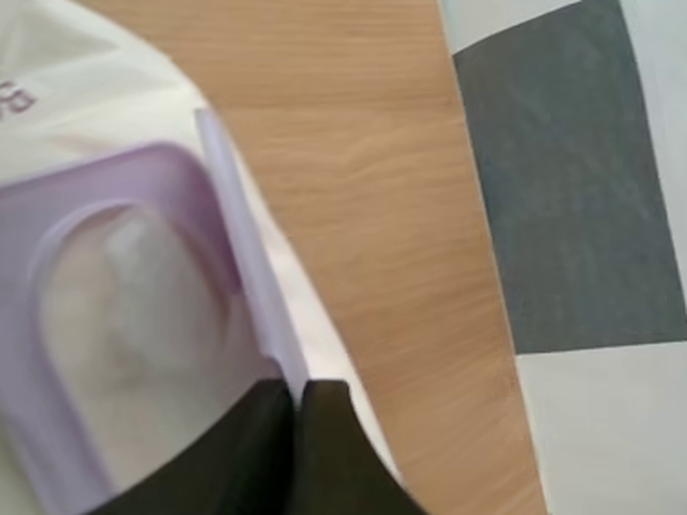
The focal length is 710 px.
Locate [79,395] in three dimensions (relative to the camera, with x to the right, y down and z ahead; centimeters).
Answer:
(-5.0, 2.6, 13.8)

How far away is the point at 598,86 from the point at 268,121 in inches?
5.85

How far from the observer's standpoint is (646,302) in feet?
0.99

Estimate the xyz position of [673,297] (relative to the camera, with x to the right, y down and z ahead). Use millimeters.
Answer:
(141, 17, 294)

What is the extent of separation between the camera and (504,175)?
34.2 cm

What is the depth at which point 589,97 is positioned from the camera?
30.8 cm

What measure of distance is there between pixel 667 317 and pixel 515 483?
10.7 cm

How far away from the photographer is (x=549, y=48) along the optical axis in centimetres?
31.6

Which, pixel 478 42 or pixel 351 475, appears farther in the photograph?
pixel 478 42

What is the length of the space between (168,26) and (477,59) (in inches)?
6.22

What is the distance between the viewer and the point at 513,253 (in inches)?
13.55

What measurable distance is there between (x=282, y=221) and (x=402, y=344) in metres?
0.08

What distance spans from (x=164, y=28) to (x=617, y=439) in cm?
25.9

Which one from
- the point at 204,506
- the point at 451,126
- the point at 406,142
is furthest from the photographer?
the point at 451,126

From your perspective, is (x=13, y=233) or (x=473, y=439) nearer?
(x=13, y=233)

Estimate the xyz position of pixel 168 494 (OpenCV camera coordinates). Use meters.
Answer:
(-0.018, 0.025, 0.076)

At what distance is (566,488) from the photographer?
340mm

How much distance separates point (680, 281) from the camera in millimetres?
290

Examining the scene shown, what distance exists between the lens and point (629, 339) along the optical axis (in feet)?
1.01

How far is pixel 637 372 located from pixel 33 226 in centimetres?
26.0

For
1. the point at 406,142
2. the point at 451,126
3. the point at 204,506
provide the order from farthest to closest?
the point at 451,126
the point at 406,142
the point at 204,506

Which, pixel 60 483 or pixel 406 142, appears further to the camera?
pixel 406 142

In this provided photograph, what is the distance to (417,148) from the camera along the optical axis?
32.4 centimetres
